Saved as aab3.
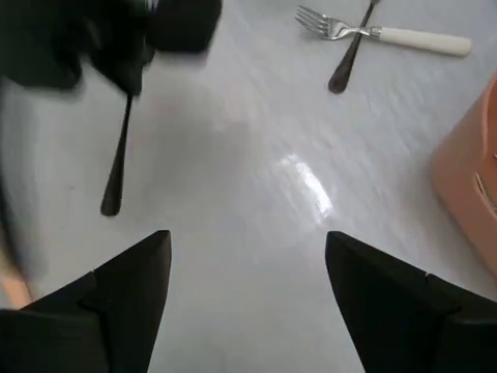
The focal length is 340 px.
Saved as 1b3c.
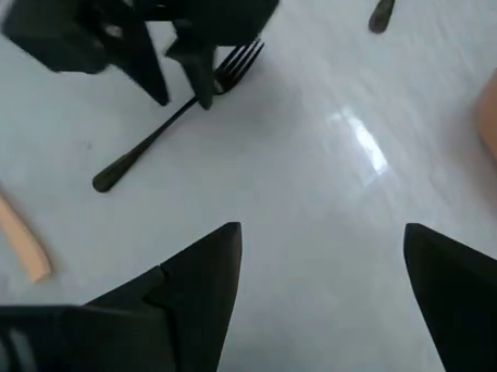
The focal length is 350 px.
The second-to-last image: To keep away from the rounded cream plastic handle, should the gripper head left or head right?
left
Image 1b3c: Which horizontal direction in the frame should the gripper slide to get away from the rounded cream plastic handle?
right
